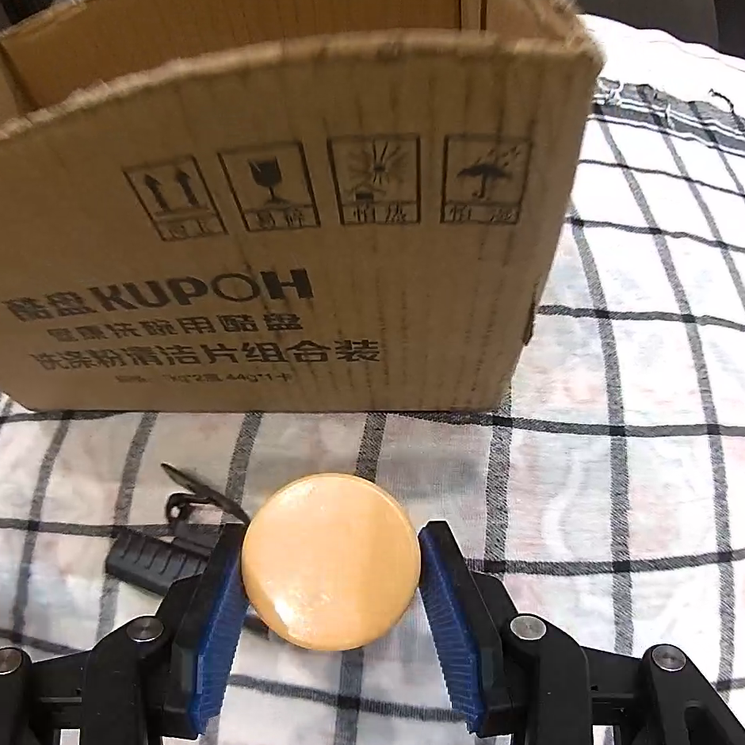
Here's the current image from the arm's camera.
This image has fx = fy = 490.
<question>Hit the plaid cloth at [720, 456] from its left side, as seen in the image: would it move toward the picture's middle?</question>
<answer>No.</answer>
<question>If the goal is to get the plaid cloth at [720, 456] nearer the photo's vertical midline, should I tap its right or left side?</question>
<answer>Right.</answer>
